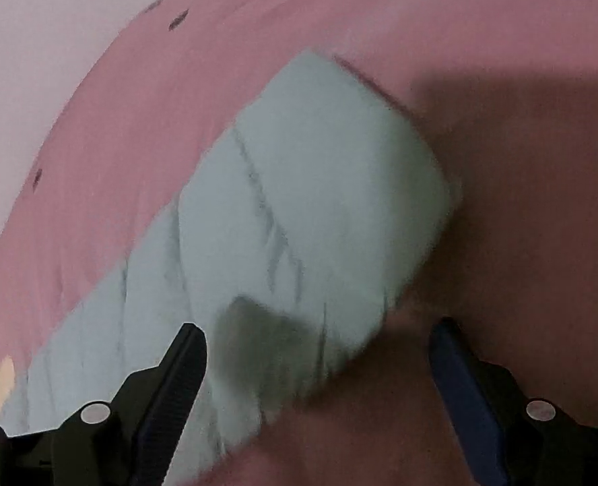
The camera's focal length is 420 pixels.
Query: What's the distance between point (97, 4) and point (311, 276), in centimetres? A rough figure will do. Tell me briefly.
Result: ~85 cm
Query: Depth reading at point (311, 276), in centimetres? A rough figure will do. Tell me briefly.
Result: Looks like 14 cm.
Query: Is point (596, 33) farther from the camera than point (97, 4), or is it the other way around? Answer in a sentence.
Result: Point (97, 4) is farther.
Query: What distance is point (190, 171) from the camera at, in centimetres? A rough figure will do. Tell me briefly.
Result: About 25 cm from the camera.
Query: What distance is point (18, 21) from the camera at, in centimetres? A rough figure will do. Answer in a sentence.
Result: The depth is 58 cm.
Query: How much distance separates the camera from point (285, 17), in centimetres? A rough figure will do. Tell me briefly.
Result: Roughly 27 cm from the viewpoint.
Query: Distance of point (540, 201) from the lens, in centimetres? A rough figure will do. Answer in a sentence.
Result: The depth is 11 cm.
